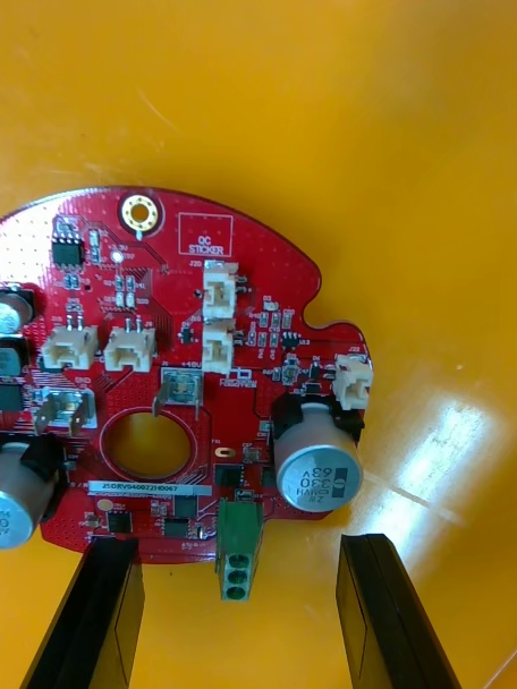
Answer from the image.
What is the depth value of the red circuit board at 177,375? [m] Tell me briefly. Close to 0.089 m.
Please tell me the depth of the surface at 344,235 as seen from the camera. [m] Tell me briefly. About 0.094 m from the camera.
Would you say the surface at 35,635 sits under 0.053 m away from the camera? Nope
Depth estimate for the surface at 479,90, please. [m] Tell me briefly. 0.088 m.
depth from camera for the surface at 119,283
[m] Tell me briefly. It's roughly 0.080 m from the lens.
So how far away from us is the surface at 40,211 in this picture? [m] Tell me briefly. Roughly 0.075 m.
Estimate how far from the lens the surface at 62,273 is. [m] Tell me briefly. Roughly 0.079 m from the viewpoint.
